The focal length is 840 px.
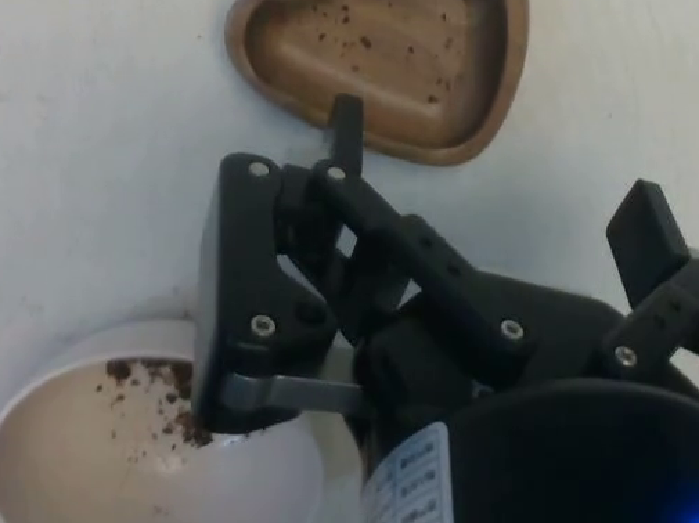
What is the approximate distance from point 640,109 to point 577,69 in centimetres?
2.9

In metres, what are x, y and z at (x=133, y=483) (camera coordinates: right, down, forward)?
(-0.090, 0.093, 0.358)

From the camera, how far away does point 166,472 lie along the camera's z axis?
36.1 centimetres

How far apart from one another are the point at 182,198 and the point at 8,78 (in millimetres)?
69

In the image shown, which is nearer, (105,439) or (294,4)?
(294,4)

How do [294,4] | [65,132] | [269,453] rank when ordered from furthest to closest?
[269,453] > [65,132] > [294,4]

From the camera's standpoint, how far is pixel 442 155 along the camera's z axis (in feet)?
0.954

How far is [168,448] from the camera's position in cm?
36.0

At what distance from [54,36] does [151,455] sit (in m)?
0.174

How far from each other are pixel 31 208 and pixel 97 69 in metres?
0.059

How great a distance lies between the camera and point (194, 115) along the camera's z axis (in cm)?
29.7

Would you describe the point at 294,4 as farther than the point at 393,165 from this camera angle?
No

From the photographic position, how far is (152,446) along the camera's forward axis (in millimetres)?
359

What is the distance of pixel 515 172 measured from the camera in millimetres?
315

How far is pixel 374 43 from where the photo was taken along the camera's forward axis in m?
0.278

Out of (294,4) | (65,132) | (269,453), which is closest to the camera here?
(294,4)

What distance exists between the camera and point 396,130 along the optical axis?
28.9 cm

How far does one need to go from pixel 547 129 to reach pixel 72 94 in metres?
0.167

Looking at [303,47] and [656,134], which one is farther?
[656,134]

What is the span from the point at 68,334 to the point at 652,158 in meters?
0.236

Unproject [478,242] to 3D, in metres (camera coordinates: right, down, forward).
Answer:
(0.051, -0.007, 0.329)

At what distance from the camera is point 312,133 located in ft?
0.993

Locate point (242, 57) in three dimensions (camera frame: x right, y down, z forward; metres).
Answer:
(-0.034, -0.064, 0.269)
